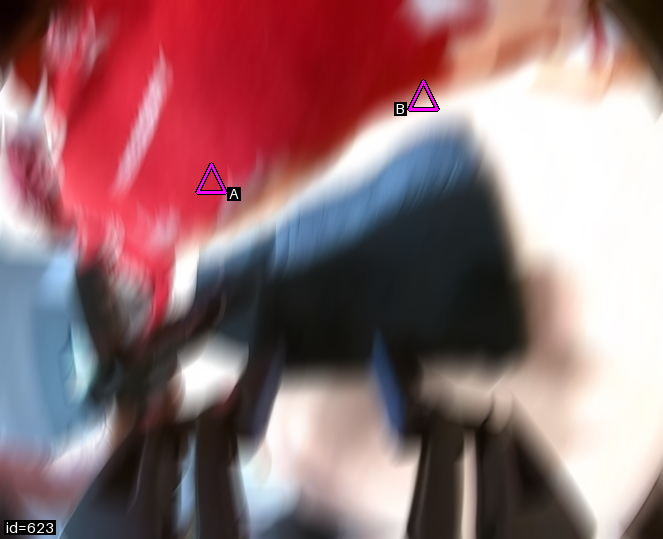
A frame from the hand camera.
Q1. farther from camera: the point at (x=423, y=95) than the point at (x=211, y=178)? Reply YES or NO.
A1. NO

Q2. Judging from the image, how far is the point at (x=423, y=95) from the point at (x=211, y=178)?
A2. 0.32 meters

